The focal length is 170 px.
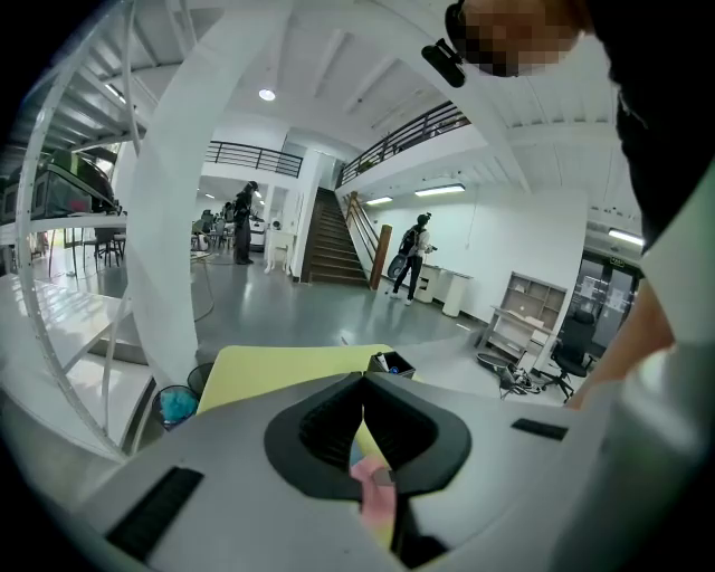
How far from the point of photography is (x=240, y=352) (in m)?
0.439

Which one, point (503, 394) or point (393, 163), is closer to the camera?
point (503, 394)

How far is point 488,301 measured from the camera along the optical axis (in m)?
2.459

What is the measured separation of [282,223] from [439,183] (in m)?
3.618

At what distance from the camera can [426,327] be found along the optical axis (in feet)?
6.580

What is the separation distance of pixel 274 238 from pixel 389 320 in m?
2.285

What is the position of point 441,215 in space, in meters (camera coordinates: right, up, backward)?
(1.758, 1.595, -3.235)

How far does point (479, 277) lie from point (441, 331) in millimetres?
1414

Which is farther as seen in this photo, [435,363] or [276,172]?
[276,172]

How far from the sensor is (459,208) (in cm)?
289.6

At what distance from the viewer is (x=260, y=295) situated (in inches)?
69.45

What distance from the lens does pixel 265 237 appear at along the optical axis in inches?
173.70

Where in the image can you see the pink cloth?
[377,494]

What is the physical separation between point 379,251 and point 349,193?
2.757 m

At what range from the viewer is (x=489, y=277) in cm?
245.2

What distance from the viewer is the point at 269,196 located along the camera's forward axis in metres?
4.747

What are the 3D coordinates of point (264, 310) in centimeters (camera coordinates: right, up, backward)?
(-90.0, -19.2, -148.1)

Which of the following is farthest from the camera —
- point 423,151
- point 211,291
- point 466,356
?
point 423,151
